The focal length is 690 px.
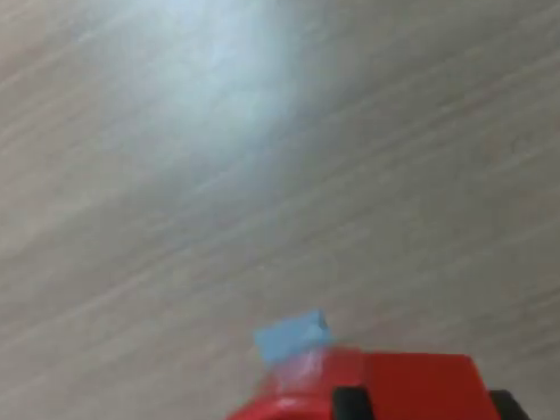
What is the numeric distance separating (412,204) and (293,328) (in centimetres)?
7.7

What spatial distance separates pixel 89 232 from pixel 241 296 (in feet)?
0.251

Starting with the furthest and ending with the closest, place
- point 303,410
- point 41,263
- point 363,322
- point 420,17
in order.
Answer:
point 41,263
point 363,322
point 420,17
point 303,410

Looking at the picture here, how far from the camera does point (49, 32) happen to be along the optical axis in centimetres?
31.1

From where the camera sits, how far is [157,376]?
32.5 centimetres

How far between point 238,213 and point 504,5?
0.140 metres

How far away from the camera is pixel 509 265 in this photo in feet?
0.953

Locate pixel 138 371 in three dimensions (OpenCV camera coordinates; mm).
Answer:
(-66, 75, 327)

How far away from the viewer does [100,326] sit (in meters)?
0.327

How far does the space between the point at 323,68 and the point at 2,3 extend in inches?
5.83

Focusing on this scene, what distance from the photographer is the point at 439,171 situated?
29.0cm

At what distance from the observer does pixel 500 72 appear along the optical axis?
0.280 m

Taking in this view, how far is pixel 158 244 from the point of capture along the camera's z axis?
1.038ft

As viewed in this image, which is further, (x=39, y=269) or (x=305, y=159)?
(x=39, y=269)

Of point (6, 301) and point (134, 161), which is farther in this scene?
point (6, 301)

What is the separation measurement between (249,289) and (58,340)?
9.6 centimetres

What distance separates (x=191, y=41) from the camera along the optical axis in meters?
0.300

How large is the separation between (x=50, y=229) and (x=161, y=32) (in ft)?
0.343

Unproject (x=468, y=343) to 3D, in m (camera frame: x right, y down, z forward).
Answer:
(0.080, 0.056, 0.298)

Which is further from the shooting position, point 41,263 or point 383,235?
point 41,263

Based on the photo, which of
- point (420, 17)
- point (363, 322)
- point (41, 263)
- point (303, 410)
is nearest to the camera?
point (303, 410)

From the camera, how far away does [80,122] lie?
0.315 meters

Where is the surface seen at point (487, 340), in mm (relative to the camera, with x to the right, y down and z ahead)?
(88, 55, 297)
